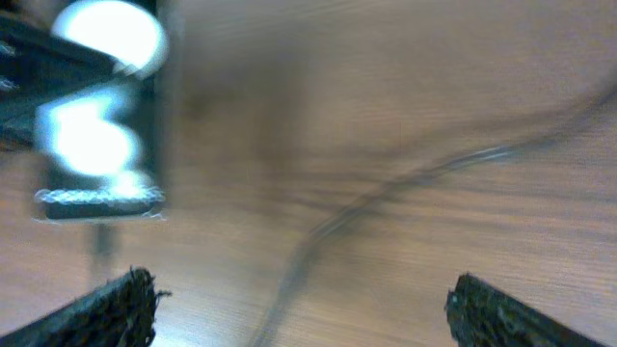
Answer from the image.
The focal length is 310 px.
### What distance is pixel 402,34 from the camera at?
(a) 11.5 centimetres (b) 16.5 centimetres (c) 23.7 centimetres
(c)

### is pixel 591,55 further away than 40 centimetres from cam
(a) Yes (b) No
(b)

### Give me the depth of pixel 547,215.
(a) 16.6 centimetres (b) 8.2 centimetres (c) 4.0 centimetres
(a)

